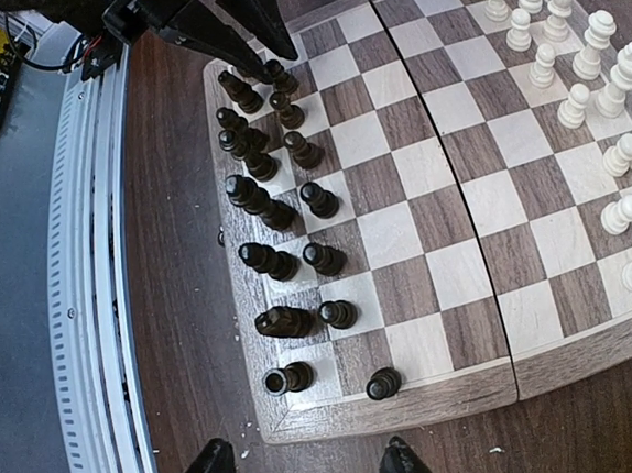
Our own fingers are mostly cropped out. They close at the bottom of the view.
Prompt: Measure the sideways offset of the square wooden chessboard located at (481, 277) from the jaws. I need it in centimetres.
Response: Roughly 8.8 cm to the right.

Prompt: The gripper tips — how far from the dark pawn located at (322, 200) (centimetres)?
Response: roughly 13.0 cm

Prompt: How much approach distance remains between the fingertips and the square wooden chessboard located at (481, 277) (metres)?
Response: I'd say 0.089 m.

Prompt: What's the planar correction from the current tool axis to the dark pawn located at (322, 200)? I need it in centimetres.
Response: It's 1.0 cm to the right and 3.6 cm up in the gripper's frame.

